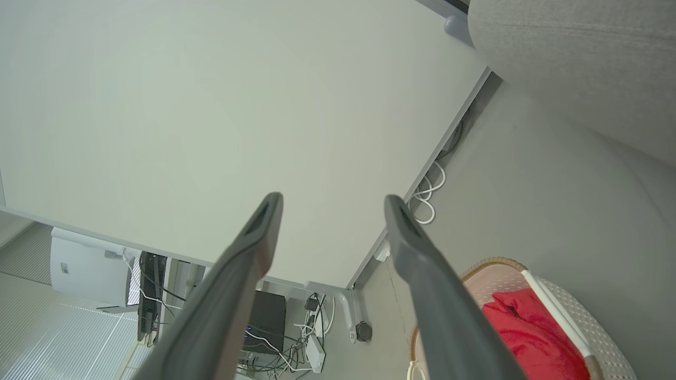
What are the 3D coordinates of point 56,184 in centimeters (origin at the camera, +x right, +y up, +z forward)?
(-81.1, 1.3, 71.5)

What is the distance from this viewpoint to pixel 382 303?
0.911 meters

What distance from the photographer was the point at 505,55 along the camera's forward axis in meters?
0.303

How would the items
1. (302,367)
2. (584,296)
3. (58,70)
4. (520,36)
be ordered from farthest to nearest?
(302,367) > (58,70) > (584,296) > (520,36)

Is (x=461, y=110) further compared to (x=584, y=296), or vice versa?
(x=461, y=110)

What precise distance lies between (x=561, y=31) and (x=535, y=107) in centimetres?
46.8

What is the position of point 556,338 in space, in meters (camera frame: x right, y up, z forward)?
(0.311, -0.210, 0.343)

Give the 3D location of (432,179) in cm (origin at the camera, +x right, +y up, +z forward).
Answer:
(32.5, 3.1, 85.7)

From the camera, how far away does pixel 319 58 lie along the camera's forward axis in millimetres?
617

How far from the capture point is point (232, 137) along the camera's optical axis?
27.27 inches

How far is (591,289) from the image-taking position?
1.267 ft

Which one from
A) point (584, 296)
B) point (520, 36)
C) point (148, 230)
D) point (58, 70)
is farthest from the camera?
point (148, 230)

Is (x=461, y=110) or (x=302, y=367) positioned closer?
(x=461, y=110)

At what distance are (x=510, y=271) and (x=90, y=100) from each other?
0.973m

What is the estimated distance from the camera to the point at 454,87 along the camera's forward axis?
0.681 m

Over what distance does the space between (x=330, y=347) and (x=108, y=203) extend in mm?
1048

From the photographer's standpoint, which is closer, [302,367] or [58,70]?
[58,70]

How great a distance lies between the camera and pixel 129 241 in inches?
32.85

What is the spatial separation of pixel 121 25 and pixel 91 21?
0.066m

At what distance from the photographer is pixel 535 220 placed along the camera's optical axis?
506 mm

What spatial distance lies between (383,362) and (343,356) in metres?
0.306

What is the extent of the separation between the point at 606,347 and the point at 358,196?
61.8 cm

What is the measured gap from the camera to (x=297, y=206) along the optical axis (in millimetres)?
825
